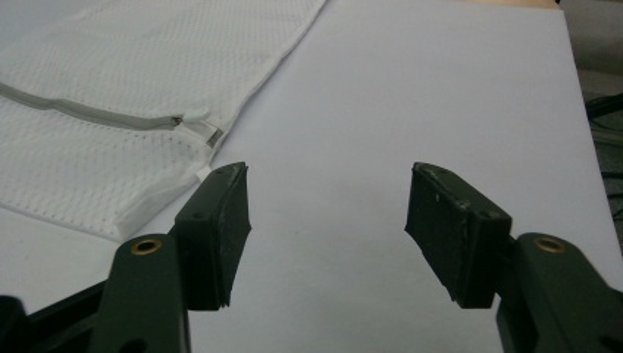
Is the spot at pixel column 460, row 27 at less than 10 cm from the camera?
No.
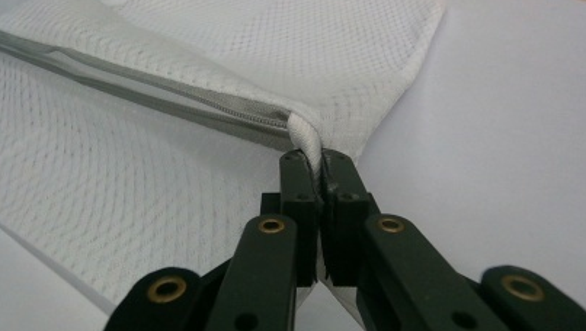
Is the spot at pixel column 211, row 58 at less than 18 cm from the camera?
No.
